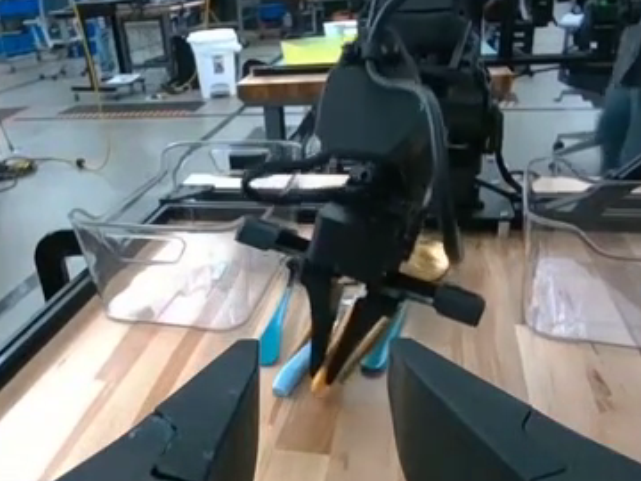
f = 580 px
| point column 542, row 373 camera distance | 45 cm |
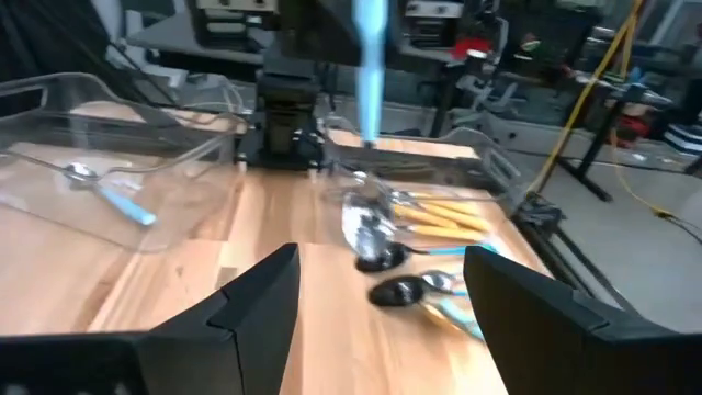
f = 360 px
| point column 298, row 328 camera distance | 32 cm |
